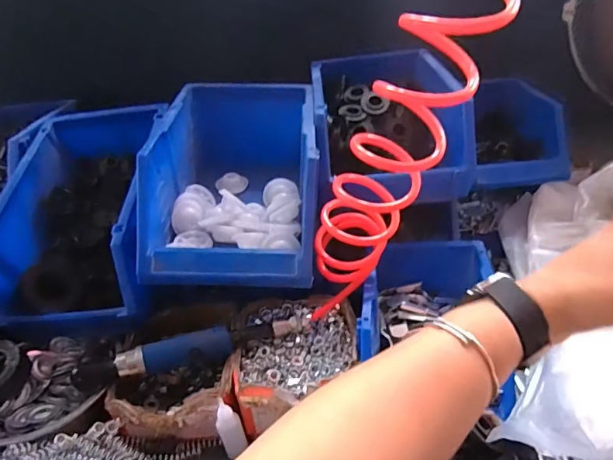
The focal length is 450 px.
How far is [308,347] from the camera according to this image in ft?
1.748

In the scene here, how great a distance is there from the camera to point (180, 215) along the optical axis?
0.595 m

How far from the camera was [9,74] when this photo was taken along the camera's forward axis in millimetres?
891

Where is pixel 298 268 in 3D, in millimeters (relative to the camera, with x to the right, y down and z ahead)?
(-9, 45, 502)

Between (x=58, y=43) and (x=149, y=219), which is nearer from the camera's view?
(x=149, y=219)

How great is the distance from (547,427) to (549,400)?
0.030m

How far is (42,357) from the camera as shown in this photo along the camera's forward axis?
540mm

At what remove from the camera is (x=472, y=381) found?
266 millimetres

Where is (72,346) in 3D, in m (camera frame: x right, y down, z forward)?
(-0.297, 0.149, 0.554)

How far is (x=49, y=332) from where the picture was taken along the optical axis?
1.825 feet

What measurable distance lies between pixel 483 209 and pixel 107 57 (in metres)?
0.762

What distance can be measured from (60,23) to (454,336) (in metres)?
0.925

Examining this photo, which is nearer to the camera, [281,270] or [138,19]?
[281,270]

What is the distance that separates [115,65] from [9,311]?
568 mm

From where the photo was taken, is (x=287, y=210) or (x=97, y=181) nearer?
(x=287, y=210)

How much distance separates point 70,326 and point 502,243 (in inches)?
23.65

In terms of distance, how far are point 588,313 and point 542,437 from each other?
0.137 metres

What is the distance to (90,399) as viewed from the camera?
0.465 metres

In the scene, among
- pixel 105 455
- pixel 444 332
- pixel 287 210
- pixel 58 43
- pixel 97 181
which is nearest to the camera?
pixel 444 332

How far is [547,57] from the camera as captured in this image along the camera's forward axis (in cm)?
88.7

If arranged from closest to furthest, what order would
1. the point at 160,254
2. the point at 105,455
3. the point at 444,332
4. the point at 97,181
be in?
1. the point at 444,332
2. the point at 105,455
3. the point at 160,254
4. the point at 97,181

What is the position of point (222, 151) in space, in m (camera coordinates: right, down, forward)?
(-0.141, -0.124, 0.768)

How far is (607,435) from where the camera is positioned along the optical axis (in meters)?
0.317
